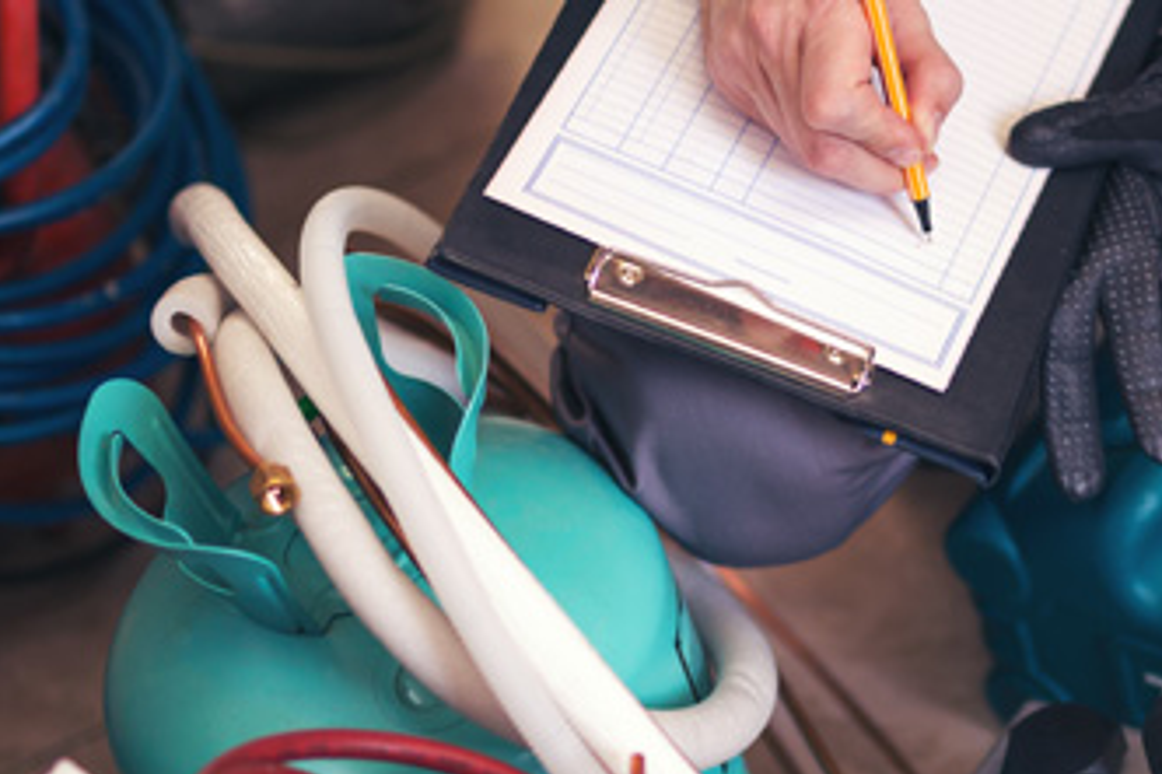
Q: Check: the black work glove nearer than 2 m to camera? Yes or no?
A: Yes
Q: the camera and the metal clip on clipboard less than 0.6 m apart? Yes or no?
A: No
Q: Could you estimate how far the spot at pixel x=64, y=40 is from the camera?
A: 1.42 m
Q: I want to know how far the spot at pixel x=1128, y=551 is from the metal clip on clipboard seen at x=729, y=323.
A: 0.22 m
Q: Tell me the distance from the viewpoint to the spot at pixel x=603, y=737.
A: 1.06 m
Q: Where along the depth axis is the spot at pixel x=1128, y=551, counting from the camera?
A: 1.28 m
Q: i need the depth for the spot at pixel x=897, y=134
A: 1.15 m
